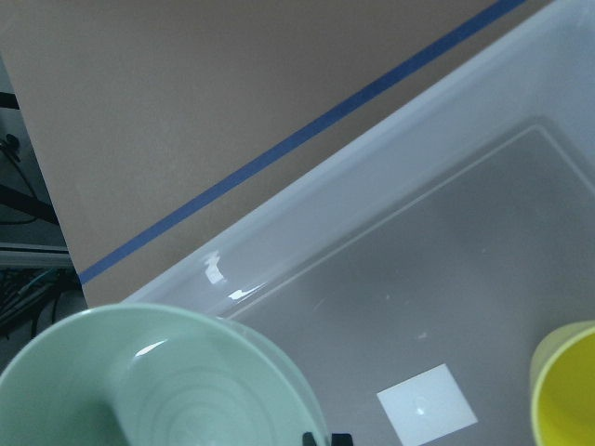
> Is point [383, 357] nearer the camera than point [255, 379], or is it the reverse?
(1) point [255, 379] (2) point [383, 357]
(1) point [255, 379]
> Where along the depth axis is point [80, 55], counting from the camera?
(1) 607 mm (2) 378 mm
(2) 378 mm
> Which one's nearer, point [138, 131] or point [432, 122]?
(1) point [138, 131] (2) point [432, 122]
(2) point [432, 122]
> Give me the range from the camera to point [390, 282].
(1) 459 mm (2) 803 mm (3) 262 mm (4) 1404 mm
(3) 262 mm
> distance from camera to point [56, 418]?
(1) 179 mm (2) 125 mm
(1) 179 mm
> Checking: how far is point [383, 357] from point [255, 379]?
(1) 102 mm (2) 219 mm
(1) 102 mm
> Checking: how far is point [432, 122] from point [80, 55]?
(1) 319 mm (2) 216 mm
(1) 319 mm
